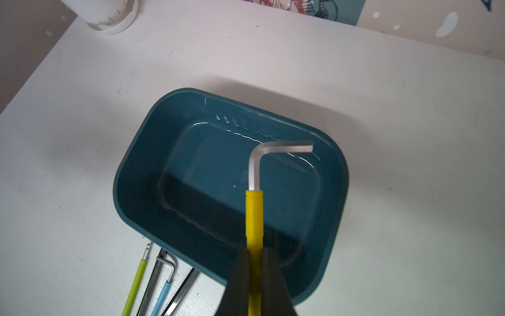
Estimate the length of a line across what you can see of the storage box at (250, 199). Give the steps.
Physical span ~ 24.6 cm
Endpoints: (123, 157), (338, 229)
Span in pixels = sqrt((338 - 123)**2 + (229 - 157)**2) = 227 px
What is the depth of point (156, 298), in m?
0.228
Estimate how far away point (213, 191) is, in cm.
25.0
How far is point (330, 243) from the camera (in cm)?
15.7
